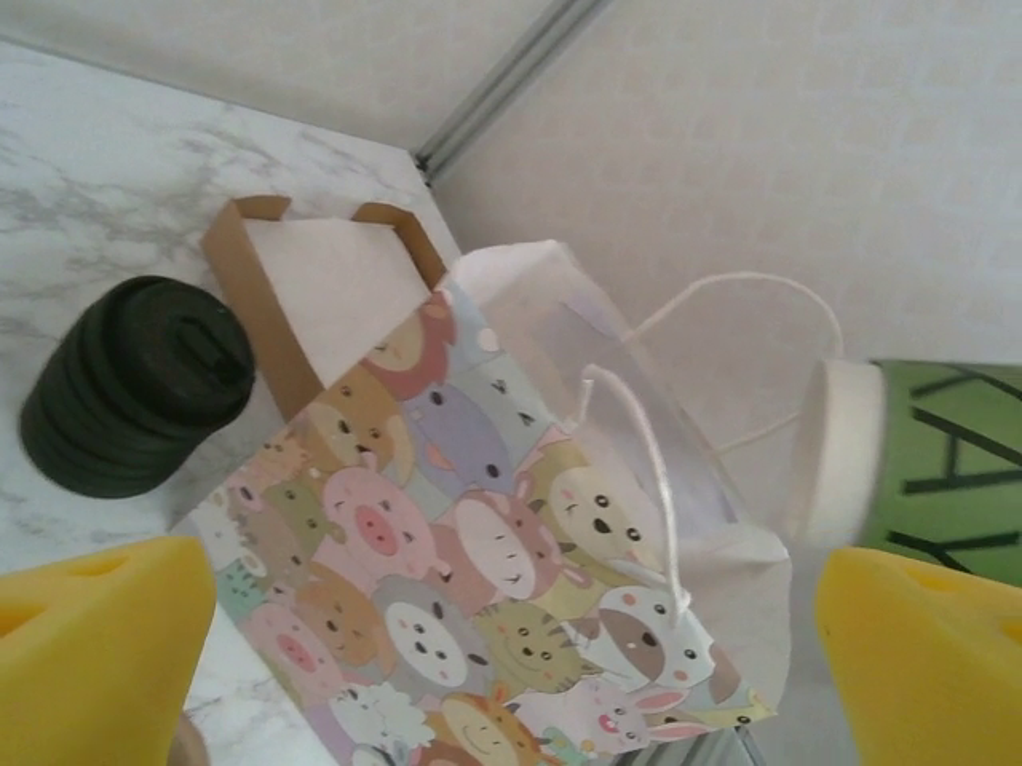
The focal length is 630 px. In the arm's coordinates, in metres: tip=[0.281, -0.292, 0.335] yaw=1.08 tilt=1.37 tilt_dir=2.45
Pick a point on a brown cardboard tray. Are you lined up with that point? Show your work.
Brown cardboard tray: pixel (257, 319)
Going straight down, the gripper lands: below the image
Gap right in the image ≈ 0.007 m
Gap up in the image ≈ 0.312 m
Image right, in the arm's axes = (cos(yaw), sin(yaw)) = (cos(1.08), sin(1.08)) = (0.471, 0.882)
Image up, in the arm's axes = (-sin(yaw), cos(yaw)) = (-0.882, 0.471)
Move = gap right * image right + gap up * image up = 0.007 * (0.471, 0.882) + 0.312 * (-0.882, 0.471) = (-0.272, 0.153) m
New position = tip + move = (0.281, -0.292) + (-0.272, 0.153) = (0.009, -0.139) m
Distance to move = sqrt((-0.272)^2 + 0.153^2) = 0.312 m
Lined up (within 0.02 m)? 0.312 >= 0.02, so no
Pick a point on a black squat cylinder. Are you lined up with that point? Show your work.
Black squat cylinder: pixel (136, 383)
Going straight down, the gripper lands: below the image
Gap right in the image ≈ -0.047 m
Gap up in the image ≈ 0.155 m
Image right, in the arm's axes = (cos(yaw), sin(yaw)) = (cos(1.08), sin(1.08)) = (0.471, 0.882)
Image up, in the arm's axes = (-sin(yaw), cos(yaw)) = (-0.882, 0.471)
Move = gap right * image right + gap up * image up = -0.047 * (0.471, 0.882) + 0.155 * (-0.882, 0.471) = (-0.159, 0.032) m
New position = tip + move = (0.281, -0.292) + (-0.159, 0.032) = (0.122, -0.260) m
Distance to move = sqrt((-0.159)^2 + 0.032^2) = 0.162 m
Lined up (within 0.02 m)? 0.162 >= 0.02, so no
